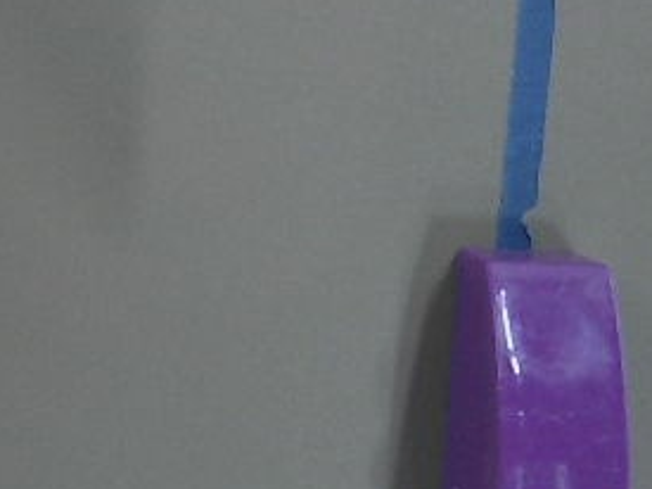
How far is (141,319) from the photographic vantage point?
273 millimetres

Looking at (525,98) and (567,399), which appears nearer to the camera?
(567,399)

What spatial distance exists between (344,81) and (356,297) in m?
0.055

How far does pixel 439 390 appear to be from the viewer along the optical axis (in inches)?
11.52

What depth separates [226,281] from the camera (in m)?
0.276

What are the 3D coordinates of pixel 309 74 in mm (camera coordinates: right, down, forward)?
(-4, -42, 272)

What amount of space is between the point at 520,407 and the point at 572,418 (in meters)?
0.012

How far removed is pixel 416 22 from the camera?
10.87 inches

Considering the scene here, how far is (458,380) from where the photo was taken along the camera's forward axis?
282 mm

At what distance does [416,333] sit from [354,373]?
0.062 ft

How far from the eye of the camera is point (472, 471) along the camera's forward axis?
274 mm

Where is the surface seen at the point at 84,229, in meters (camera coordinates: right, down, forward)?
(-0.059, -0.004, 0.267)

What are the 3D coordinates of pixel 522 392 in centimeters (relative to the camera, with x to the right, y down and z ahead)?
(4.4, 3.3, 26.2)

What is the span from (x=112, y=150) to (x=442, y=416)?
109 mm

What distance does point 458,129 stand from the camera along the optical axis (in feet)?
0.928

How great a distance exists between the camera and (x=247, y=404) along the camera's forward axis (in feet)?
0.926

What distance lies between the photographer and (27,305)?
0.875 ft

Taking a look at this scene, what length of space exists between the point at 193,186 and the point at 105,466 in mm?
74

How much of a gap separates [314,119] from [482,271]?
0.178ft
